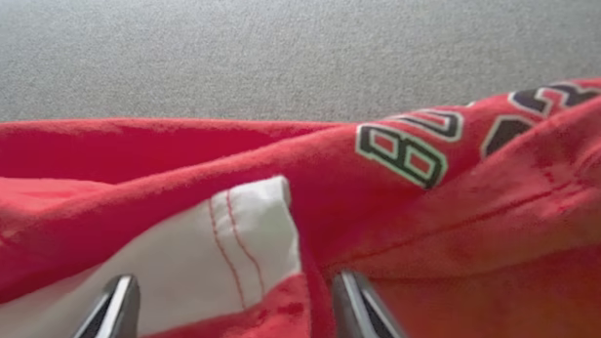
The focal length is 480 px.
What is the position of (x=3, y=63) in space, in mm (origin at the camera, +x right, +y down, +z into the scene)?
(-169, -61, 263)

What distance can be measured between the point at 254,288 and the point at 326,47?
148mm

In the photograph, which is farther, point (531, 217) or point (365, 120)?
point (365, 120)

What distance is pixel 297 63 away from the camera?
21.8 centimetres

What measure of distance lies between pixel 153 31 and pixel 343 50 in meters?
0.105

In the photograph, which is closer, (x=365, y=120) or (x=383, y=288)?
(x=383, y=288)

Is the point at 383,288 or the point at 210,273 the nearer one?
the point at 210,273

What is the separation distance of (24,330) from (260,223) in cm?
6.2

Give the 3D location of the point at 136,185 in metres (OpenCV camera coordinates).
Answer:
(-0.040, 0.004, 0.117)

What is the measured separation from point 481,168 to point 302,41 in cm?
12.5

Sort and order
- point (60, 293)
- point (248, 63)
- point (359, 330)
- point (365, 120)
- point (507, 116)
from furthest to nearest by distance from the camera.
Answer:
point (248, 63)
point (365, 120)
point (507, 116)
point (60, 293)
point (359, 330)

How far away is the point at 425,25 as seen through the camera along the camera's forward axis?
22.4 cm

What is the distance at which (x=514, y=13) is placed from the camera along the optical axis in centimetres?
22.2

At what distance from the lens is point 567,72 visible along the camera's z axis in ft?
0.635

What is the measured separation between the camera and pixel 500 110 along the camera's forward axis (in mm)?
133

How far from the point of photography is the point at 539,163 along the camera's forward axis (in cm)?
12.3

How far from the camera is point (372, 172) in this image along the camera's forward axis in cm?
12.6

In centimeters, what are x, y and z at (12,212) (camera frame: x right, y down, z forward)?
(-7.2, 1.1, 11.3)

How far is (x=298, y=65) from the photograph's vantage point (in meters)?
0.217

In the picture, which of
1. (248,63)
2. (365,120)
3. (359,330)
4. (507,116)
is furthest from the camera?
(248,63)

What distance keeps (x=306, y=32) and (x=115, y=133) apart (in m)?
0.108

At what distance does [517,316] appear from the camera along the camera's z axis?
12.3 cm

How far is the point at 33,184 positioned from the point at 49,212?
0.080 ft
